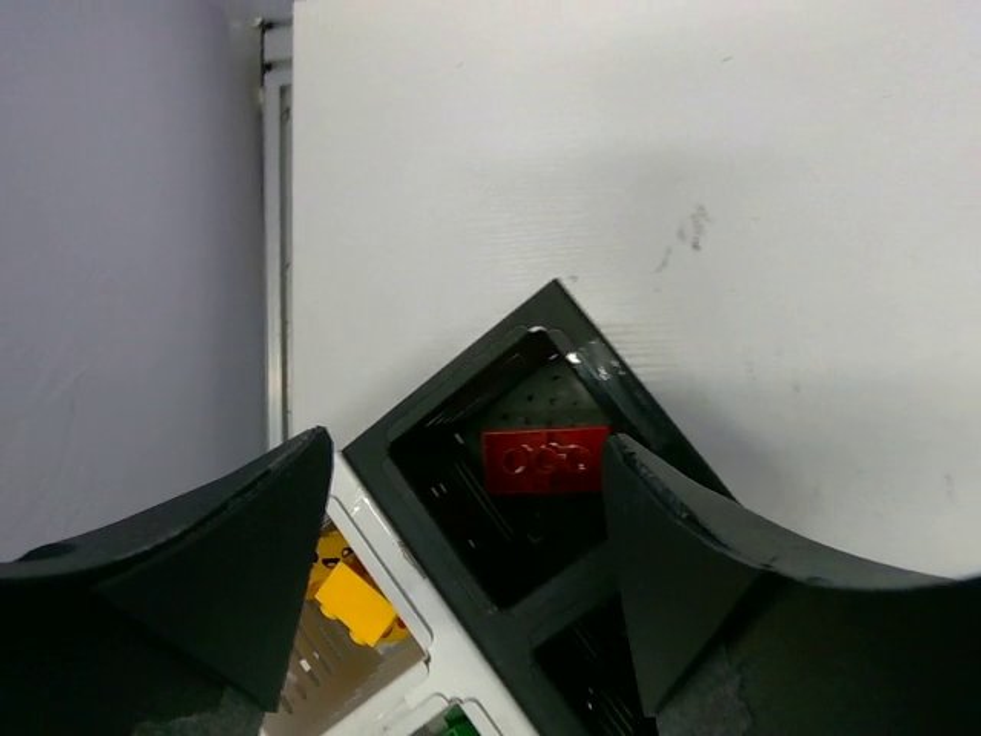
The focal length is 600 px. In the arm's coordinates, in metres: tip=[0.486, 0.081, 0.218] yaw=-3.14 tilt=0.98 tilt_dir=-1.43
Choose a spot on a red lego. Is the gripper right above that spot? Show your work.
Red lego: at (529, 460)
Where the gripper would land: (541, 434)
Offset right in the image: about -0.006 m
Offset up in the image: about -0.013 m
Image right, in the arm's axes = (cos(yaw), sin(yaw)) = (cos(-3.14), sin(-3.14)) = (-1.000, -0.002)
Image up, in the arm's axes = (-sin(yaw), cos(yaw)) = (0.002, -1.000)
Move = offset right * image right + offset up * image up = -0.006 * (-1.000, -0.002) + (-0.013) * (0.002, -1.000) = (0.006, 0.013) m
New position = tip + move = (0.486, 0.081) + (0.006, 0.013) = (0.492, 0.094) m
Length of the move = sqrt(0.006^2 + 0.013^2) = 0.014 m
Lined up (within 0.02 m)? 0.014 < 0.02, so yes
